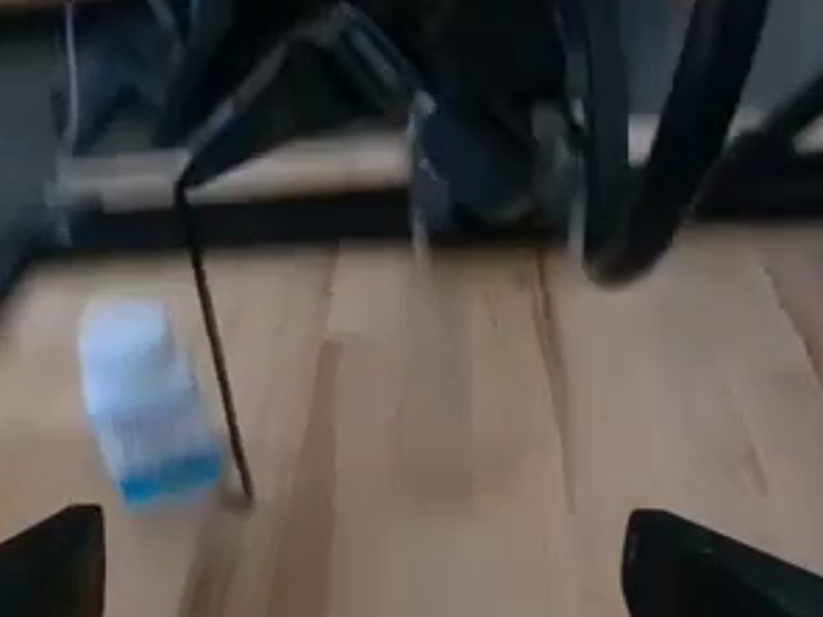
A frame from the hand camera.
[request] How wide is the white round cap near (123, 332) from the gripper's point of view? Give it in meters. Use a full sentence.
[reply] The white round cap near (123, 332) is roughly 0.039 m across.
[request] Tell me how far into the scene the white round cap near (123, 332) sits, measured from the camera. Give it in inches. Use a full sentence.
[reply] The distance between the lens and the white round cap near (123, 332) is 14.7 in.
